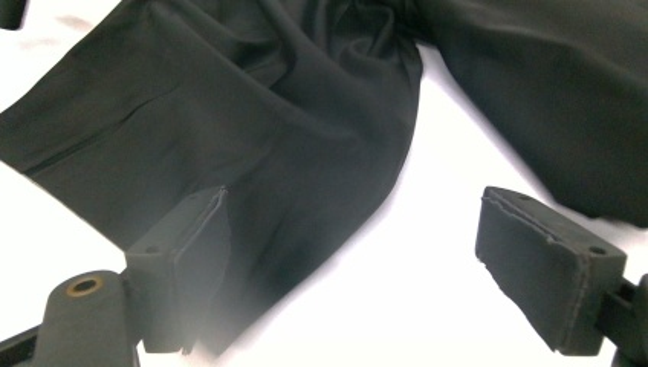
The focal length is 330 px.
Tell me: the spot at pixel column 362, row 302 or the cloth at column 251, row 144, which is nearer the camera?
The spot at pixel column 362, row 302
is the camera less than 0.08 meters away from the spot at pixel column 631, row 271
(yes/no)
No
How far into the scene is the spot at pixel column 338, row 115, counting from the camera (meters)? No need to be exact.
0.16 meters
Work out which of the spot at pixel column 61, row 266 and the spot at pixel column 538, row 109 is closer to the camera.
The spot at pixel column 61, row 266
